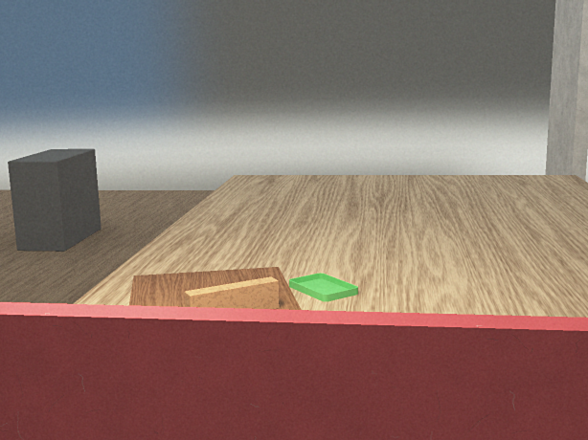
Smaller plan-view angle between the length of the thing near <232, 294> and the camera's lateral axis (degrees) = 28°
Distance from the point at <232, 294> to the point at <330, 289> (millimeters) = 172mm
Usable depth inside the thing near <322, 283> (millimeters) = 8mm
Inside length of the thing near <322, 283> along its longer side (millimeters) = 87mm
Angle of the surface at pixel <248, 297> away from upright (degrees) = 0°
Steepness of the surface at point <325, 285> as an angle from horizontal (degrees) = 2°
